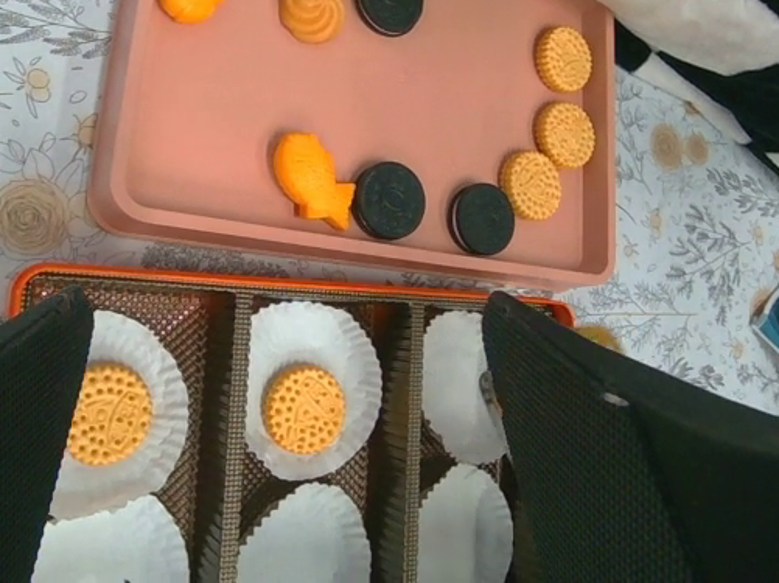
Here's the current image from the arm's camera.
Query: To get the pink tray near (212,132) to the horizontal middle of the wrist-camera image, which way does it need to be moved sideways?
Result: right
Query: which way from the gripper is the orange box near (131,275) in the image, left or right?
Result: left
